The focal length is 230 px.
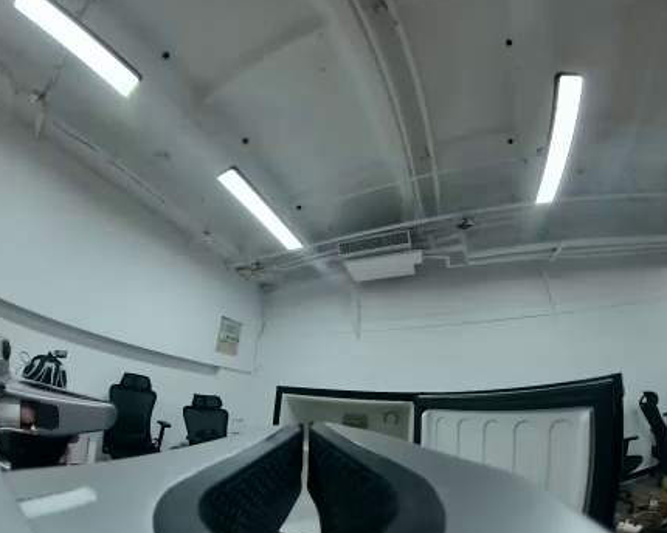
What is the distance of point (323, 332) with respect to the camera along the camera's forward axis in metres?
3.427

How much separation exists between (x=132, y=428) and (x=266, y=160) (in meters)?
3.122

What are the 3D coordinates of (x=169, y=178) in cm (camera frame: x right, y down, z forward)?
(-189.8, -112.2, 240.6)

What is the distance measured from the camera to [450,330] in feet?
8.992

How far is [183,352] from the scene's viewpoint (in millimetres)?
2489

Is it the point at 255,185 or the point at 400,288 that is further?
the point at 400,288

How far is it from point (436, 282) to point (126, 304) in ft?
12.562

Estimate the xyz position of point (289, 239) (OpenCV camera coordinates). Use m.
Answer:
(-0.479, -0.304, 2.559)

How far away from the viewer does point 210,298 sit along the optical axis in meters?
3.076

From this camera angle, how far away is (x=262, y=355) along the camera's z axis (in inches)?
144.14

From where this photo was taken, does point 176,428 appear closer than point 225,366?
Yes

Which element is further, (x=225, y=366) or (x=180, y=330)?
(x=225, y=366)

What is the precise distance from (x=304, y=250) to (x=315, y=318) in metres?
1.073

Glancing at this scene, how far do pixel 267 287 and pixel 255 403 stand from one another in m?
2.116

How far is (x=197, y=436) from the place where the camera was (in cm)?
168.3

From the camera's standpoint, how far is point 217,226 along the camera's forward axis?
3035 mm

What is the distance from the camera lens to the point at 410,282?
3.262 meters
